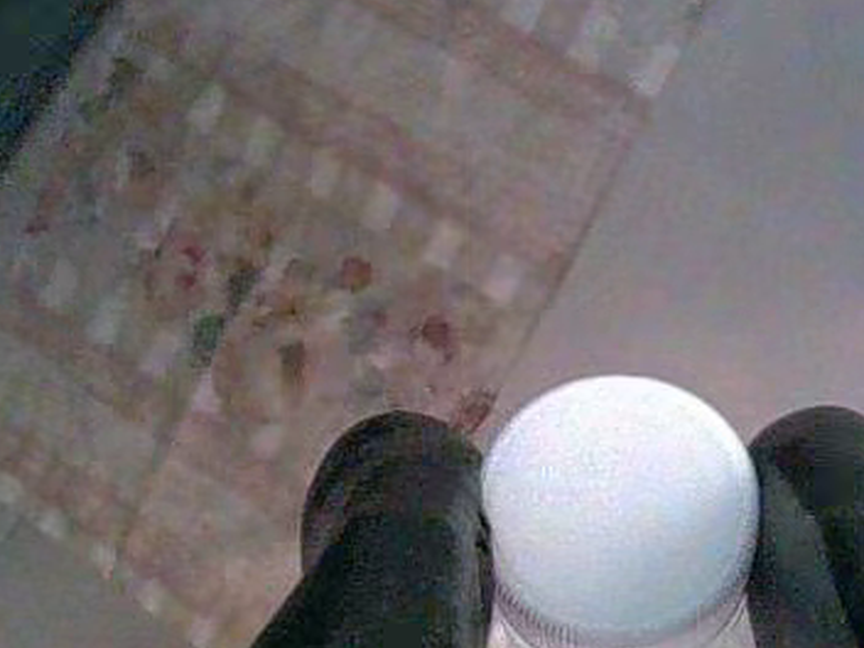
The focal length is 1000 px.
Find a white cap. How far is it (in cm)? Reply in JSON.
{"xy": [619, 553], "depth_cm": 9.2}
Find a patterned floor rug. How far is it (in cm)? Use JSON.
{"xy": [335, 207], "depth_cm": 68.2}
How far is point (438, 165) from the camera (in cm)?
66.2
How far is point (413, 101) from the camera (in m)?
0.662
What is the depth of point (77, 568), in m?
0.772
